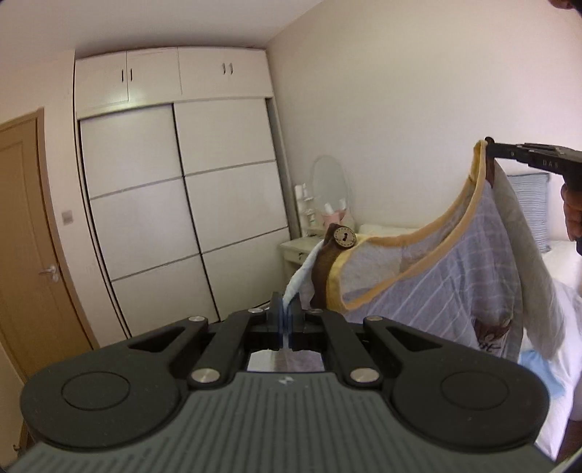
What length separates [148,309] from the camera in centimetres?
175.9

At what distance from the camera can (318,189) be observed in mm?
2254

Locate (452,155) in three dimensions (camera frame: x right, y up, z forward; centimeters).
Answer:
(94.9, 48.9, 133.5)

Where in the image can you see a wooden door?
(26, 247)

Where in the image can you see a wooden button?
(345, 237)

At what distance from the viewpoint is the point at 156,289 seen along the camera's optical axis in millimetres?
1808

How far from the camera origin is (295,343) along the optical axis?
99mm

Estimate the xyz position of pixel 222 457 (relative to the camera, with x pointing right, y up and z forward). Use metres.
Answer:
(-0.012, -0.040, 0.037)

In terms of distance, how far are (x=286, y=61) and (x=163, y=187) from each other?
5.103ft

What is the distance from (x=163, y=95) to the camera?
5.662 ft

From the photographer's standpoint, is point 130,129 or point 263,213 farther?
point 263,213

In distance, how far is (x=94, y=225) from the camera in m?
1.522

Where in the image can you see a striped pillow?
[531, 204]

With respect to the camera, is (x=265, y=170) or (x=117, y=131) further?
(x=265, y=170)

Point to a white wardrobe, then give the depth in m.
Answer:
(175, 204), 1.896 m

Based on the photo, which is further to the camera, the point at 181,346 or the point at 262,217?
the point at 262,217

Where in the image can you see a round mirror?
(329, 186)

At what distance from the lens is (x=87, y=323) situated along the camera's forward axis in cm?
139.4

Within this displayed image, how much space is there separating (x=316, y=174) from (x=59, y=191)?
6.536 ft

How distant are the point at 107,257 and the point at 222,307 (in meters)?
0.995

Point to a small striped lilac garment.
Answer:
(462, 262)

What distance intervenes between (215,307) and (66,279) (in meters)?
1.197

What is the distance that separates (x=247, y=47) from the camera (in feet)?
7.075
